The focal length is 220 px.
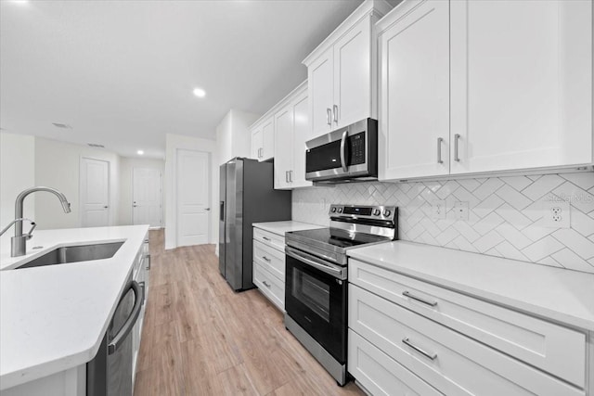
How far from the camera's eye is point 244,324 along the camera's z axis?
2061 millimetres

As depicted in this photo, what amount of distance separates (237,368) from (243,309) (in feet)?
2.64

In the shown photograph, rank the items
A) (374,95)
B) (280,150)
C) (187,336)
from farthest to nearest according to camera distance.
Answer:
(280,150) → (187,336) → (374,95)

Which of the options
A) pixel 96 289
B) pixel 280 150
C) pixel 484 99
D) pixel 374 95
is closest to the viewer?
pixel 96 289

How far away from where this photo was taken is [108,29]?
196cm

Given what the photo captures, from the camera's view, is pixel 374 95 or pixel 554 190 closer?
pixel 554 190

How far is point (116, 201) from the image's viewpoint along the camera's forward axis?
7.27 meters

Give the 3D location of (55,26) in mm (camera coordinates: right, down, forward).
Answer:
(-2124, -1509, 1929)

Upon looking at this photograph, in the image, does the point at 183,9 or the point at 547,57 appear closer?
the point at 547,57

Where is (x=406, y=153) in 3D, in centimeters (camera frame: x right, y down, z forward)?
(68, -28, 137)

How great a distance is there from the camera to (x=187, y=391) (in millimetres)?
1357

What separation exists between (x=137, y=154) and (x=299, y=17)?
25.3 ft

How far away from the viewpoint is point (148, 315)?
219 centimetres

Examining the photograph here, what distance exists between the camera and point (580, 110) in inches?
31.7

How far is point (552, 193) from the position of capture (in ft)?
3.51

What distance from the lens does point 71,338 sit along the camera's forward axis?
0.51m

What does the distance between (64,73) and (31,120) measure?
8.94ft

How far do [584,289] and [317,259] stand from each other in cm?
118

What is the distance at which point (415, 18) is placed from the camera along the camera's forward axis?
1291 mm

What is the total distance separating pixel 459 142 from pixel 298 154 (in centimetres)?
155

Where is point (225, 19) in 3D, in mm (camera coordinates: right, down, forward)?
(-605, -1505, 1845)

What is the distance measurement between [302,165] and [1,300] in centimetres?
205
